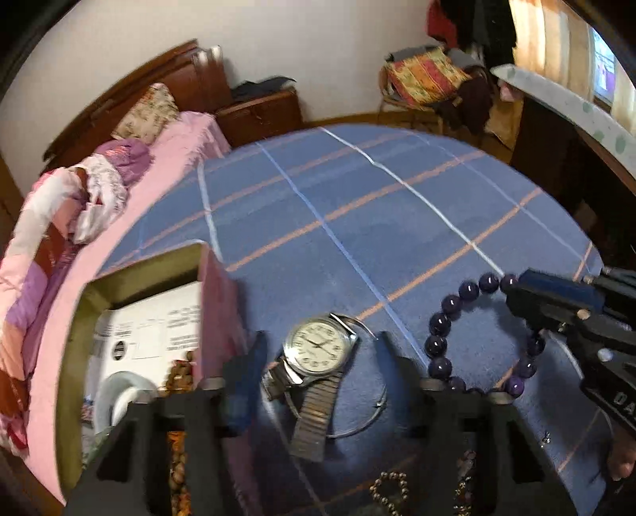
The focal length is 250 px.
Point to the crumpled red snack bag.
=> I don't see a crumpled red snack bag.
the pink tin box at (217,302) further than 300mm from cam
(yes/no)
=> no
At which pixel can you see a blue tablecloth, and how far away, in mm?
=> (358,222), 196mm
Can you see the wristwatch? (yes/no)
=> yes
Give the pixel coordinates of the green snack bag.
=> I can't see the green snack bag here.
